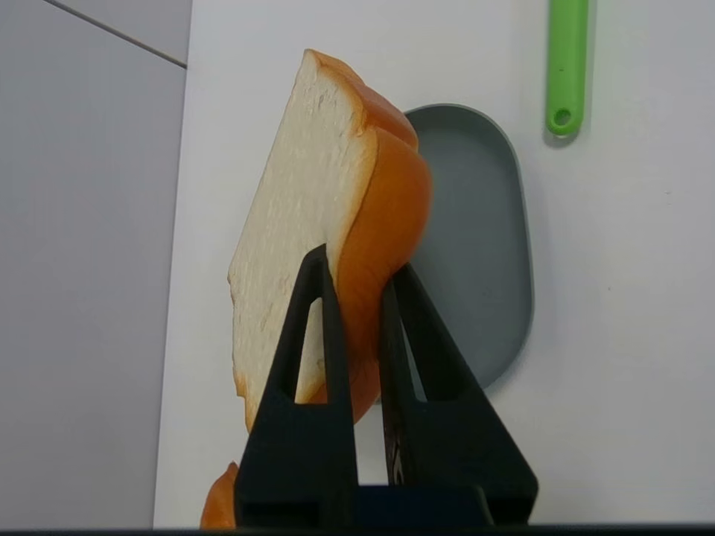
Comparing how far the toast slice located at 316,193 and the blue-grey dish located at 478,246 are from the camera, the farther is the blue-grey dish.
The photo places the point at 242,109 at a depth of 13 inches.
The camera is separated from the point at 311,466 by 3 inches.
The z-distance from the camera to the point at 47,231 is 12 inches.
The real-world distance between the toast slice located at 316,193 and the blue-grey dish located at 478,246 is approximately 4 inches.
As for the point at 30,310 and the point at 344,401, the farther away is the point at 30,310.
In this image, the depth of the point at 550,485 is roughly 8 inches.
In camera coordinates, the point at 690,122 has a depth of 7 inches.
